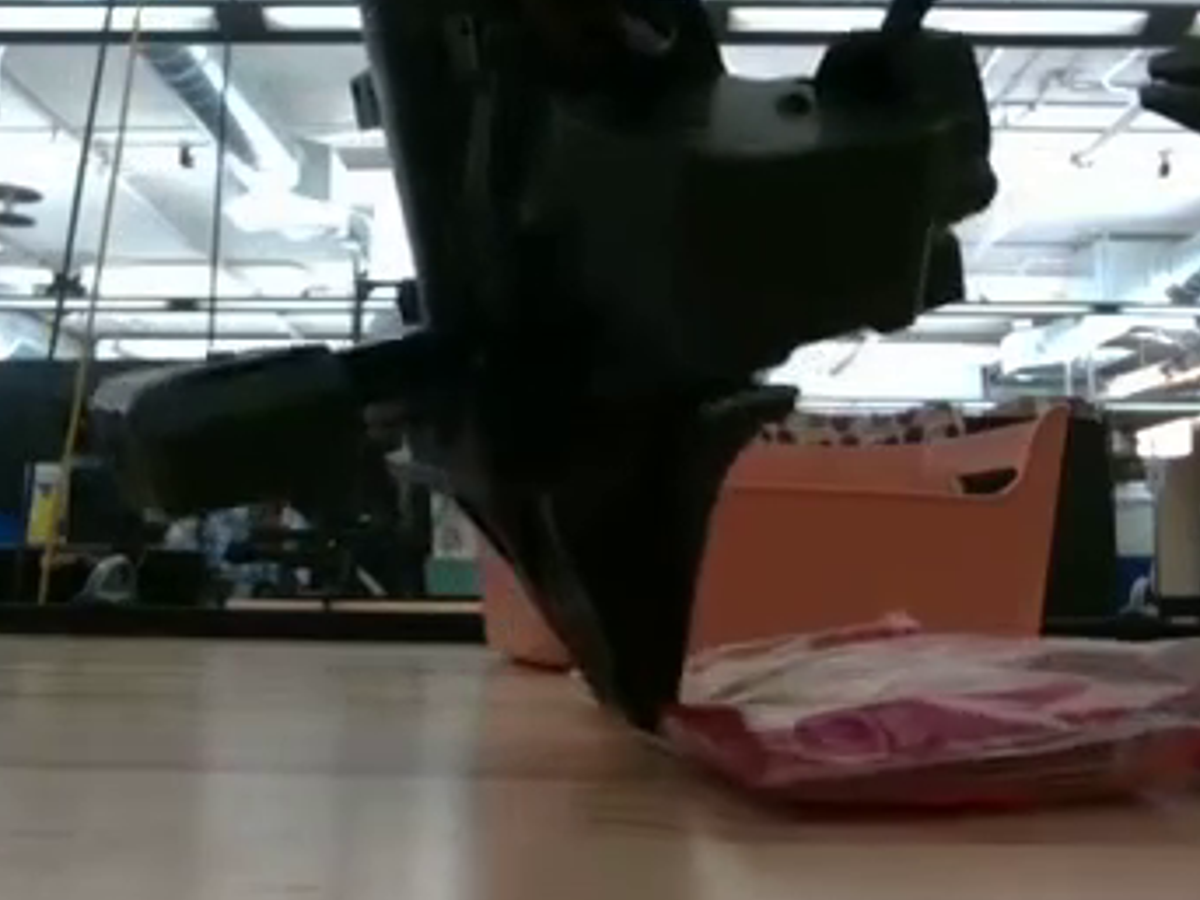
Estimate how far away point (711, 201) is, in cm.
15.6
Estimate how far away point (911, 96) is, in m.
0.181
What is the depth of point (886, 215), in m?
0.169
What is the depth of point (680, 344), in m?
0.169
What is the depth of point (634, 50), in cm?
20.6
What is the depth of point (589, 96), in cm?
18.9
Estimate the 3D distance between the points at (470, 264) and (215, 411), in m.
0.061
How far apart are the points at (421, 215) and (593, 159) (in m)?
0.053
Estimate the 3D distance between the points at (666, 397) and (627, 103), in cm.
6.9
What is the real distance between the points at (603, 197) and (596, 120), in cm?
1.1
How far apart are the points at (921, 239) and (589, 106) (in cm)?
5.6
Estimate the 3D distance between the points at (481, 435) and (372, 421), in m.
0.028
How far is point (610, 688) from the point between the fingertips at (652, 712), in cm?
1.1
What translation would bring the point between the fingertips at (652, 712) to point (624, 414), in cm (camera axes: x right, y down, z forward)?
-0.7, -6.6, -0.9
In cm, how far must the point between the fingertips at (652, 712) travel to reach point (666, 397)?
7.1
